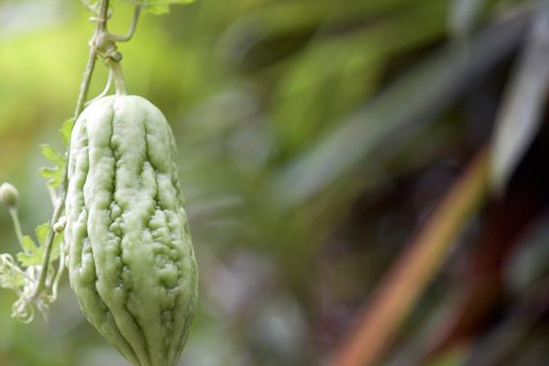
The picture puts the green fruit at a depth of 54.4cm.
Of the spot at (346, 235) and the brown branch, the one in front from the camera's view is the brown branch.
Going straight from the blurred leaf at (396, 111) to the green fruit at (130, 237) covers 38.2cm.
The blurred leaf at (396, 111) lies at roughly 88.5cm from the camera.
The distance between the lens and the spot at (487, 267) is 87.8cm.
